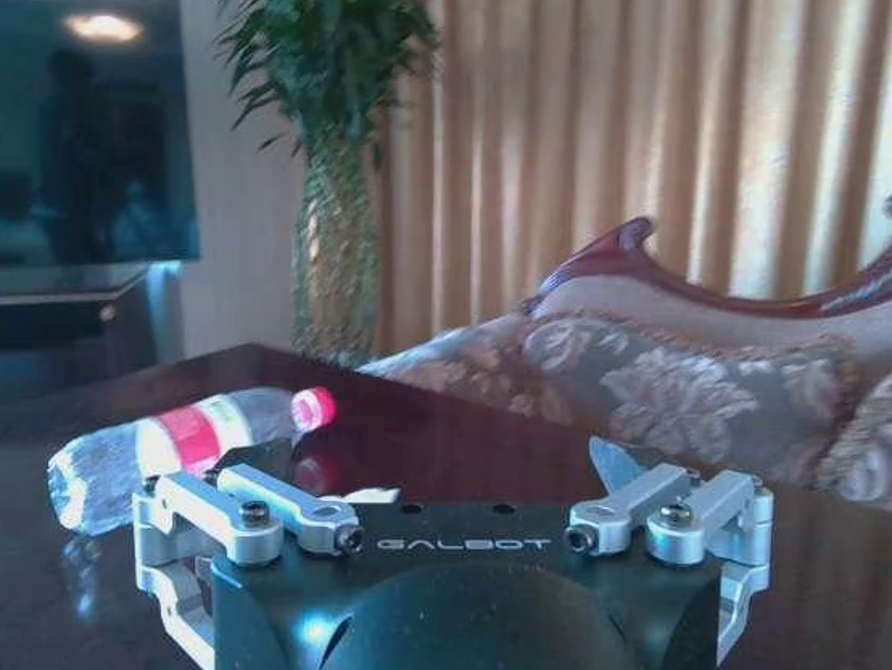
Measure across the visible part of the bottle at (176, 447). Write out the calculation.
True span ≈ 20.5 cm
Endpoints: (52, 501), (316, 388)
Span in the image = √((316 − 52)² + (501 − 388)²) = 287 px
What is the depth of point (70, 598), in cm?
34.8
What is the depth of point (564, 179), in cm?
236.3
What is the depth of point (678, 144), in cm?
207.7
